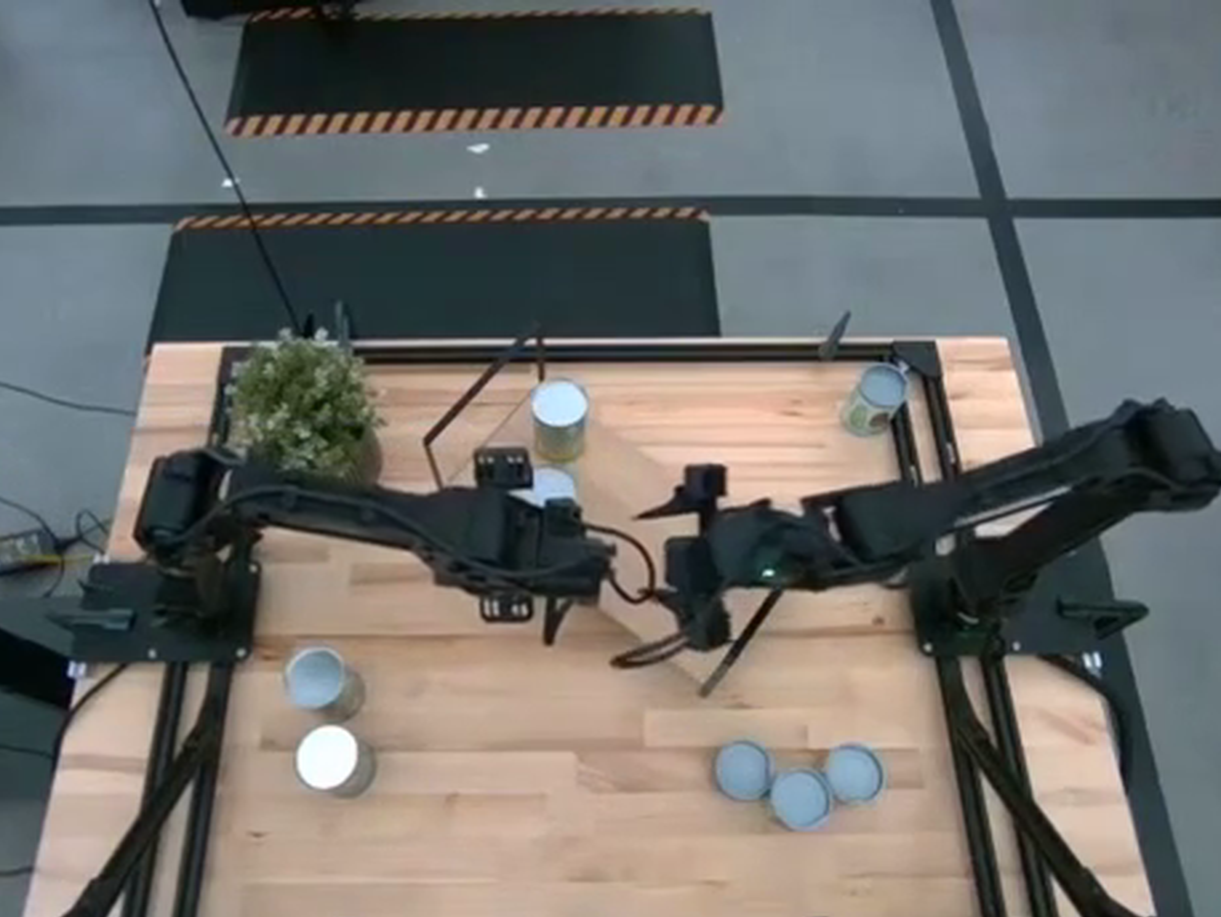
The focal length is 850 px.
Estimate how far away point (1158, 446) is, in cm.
69.1
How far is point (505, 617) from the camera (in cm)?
87.6
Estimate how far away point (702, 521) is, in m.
0.83
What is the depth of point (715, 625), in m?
0.82
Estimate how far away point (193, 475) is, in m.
0.69
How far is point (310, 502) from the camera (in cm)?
66.4
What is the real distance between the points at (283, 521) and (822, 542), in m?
0.44
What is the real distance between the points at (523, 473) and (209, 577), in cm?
36.3
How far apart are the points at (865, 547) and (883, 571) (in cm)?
2.7
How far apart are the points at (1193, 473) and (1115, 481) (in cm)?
7.2
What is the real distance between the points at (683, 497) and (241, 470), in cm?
40.0
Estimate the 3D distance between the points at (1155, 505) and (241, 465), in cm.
72.7
